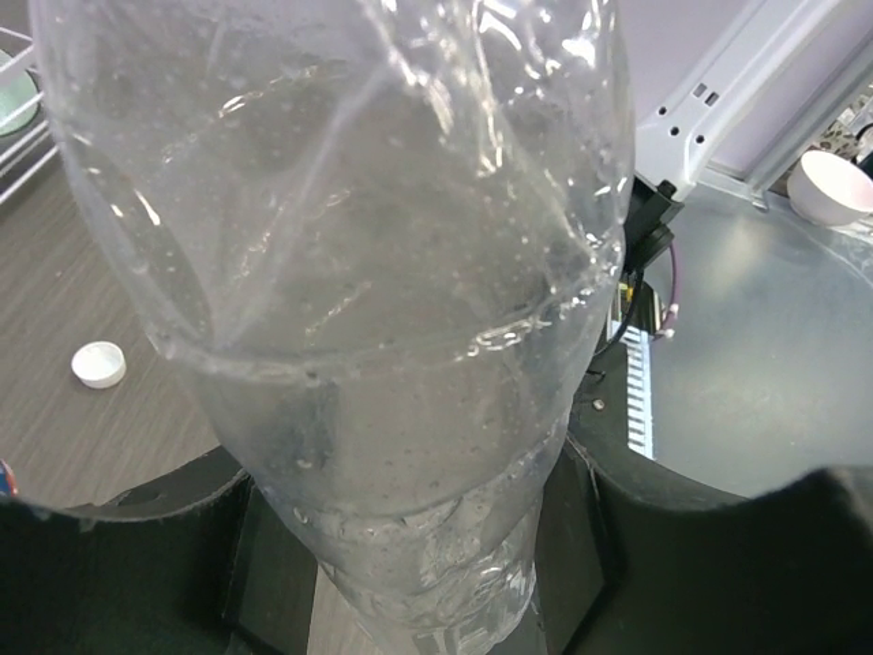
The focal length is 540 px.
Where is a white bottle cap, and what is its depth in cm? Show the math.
Position in the image: (98, 362)
Opposite edges: (98, 341), (98, 388)
Apparent size = 388 - 341 = 47 px
Actual size: about 3.3 cm
Distance = focal length * actual size / apparent size = 540 * 3.3 / 47 = 37.9 cm
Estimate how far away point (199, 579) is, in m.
0.063
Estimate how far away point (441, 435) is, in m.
0.078
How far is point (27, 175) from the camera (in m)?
0.448
